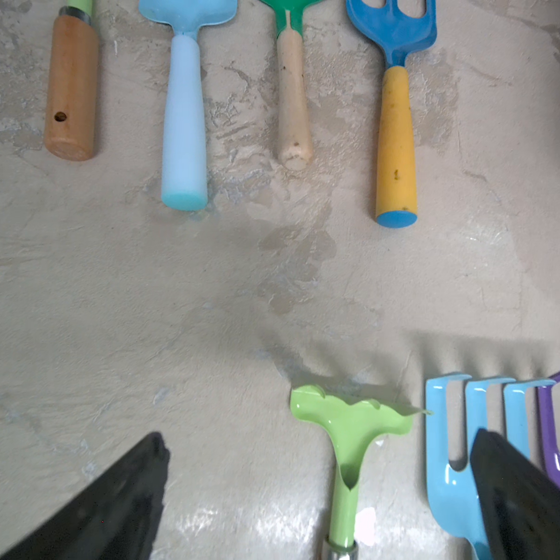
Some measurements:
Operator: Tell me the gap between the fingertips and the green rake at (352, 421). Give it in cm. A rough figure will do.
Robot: 9 cm
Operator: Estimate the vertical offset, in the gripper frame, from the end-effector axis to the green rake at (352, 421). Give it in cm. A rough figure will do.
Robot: down 6 cm
